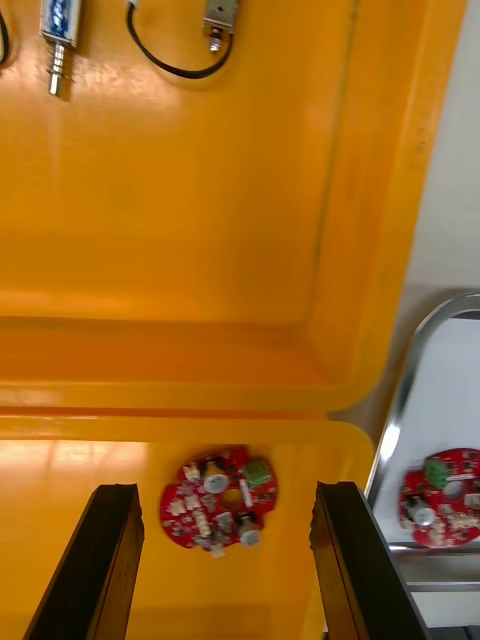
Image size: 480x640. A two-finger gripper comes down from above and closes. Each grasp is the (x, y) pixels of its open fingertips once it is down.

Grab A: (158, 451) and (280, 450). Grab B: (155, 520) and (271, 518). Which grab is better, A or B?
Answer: B

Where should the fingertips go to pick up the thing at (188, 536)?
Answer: [[153, 489], [275, 477]]

